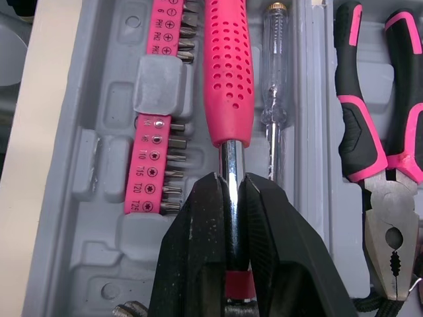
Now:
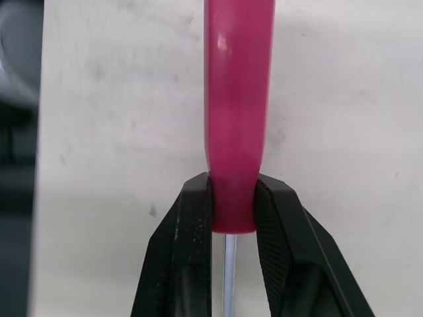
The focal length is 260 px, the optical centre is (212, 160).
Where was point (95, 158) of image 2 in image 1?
out of view
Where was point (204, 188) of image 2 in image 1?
on the gripper
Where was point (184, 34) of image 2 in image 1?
out of view
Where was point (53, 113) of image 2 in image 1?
out of view
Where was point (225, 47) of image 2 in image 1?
moved
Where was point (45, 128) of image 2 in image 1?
out of view
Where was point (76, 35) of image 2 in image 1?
out of view
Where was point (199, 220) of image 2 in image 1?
on the gripper
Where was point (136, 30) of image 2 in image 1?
out of view
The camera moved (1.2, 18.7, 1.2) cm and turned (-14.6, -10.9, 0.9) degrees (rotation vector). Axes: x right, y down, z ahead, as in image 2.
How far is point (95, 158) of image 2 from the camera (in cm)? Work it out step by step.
Match in image 1: out of view, so can't triangulate
Estimated depth ≈ 14.6 cm
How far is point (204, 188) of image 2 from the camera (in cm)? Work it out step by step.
Match in image 1: it moves with the camera, so can't triangulate
Estimated depth ≈ 7.7 cm
